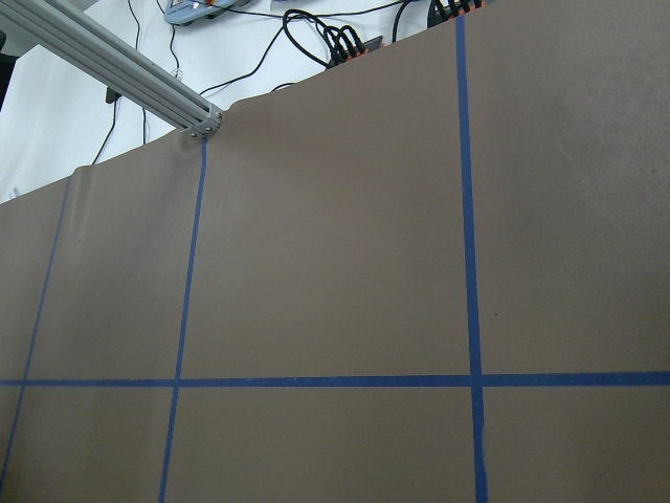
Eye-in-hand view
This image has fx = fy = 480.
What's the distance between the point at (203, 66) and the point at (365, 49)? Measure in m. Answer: Looks like 0.439 meters.
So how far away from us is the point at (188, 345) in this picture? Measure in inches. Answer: Around 25.2 inches.
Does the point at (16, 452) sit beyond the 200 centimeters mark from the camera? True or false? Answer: false
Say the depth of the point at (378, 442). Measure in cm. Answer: It's 46.1 centimeters away.
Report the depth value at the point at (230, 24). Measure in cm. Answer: Roughly 99.2 centimeters from the viewpoint.
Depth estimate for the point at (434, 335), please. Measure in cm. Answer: I'd say 46.0 centimeters.
